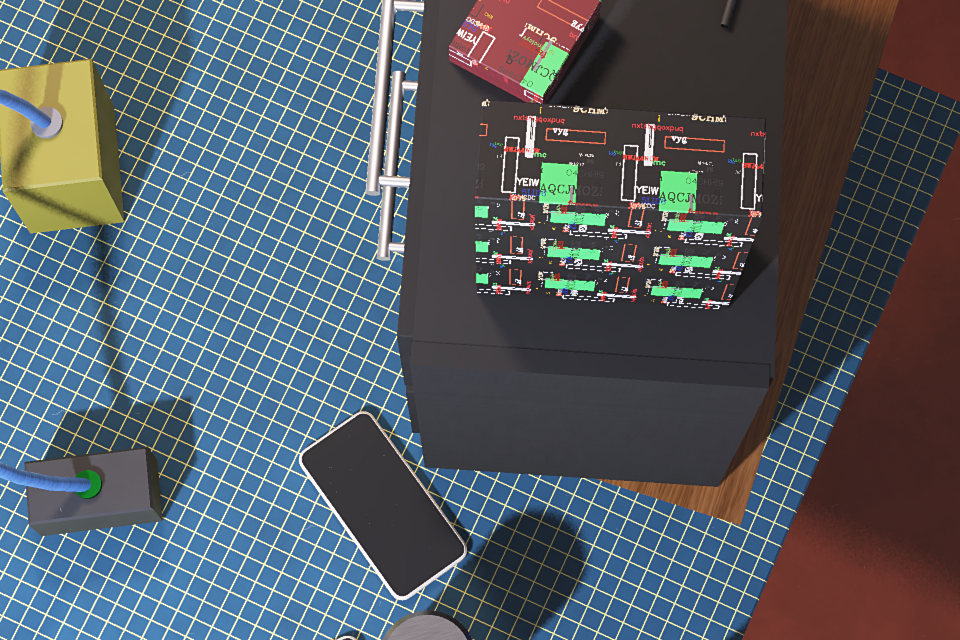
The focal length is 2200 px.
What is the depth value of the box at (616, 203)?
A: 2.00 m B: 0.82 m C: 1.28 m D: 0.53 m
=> C
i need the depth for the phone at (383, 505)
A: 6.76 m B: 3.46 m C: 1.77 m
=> C
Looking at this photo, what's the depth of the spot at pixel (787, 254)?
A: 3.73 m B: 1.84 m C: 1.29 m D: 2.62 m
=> B
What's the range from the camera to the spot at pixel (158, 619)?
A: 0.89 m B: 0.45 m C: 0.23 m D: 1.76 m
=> D
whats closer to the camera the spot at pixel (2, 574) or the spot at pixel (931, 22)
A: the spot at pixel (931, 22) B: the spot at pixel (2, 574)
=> B
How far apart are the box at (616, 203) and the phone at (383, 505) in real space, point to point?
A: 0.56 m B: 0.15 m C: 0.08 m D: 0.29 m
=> A
